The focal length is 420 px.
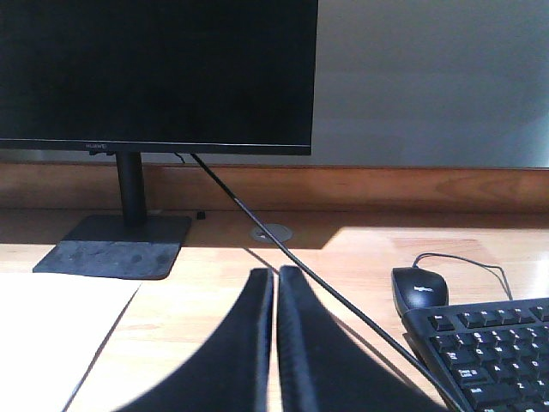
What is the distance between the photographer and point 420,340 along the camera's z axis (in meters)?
0.412

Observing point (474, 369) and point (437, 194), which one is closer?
point (474, 369)

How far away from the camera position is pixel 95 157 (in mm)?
753

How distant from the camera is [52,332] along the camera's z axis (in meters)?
0.435

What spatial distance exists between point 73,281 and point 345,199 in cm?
44.9

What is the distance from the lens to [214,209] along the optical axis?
767 millimetres

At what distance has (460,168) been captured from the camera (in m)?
0.734

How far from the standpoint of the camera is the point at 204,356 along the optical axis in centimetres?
7.5

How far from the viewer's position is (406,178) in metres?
0.745

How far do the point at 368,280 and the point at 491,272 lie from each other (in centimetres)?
17.3

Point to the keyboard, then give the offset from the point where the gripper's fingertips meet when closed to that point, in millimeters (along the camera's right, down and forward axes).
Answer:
[497,348], offset (203, 112, 270)

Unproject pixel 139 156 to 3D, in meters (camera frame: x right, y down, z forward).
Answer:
(-0.204, -0.053, 0.651)

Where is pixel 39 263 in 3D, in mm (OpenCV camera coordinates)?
(-315, 98, 577)

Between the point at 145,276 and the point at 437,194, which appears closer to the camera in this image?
the point at 145,276

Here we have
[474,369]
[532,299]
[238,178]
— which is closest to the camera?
[474,369]

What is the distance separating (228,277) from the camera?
56.0 cm

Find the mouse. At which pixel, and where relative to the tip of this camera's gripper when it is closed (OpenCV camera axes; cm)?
[420, 288], offset (16.7, 8.1, 36.9)

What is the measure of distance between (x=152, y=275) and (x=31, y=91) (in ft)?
0.896

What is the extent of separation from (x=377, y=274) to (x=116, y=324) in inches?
12.97
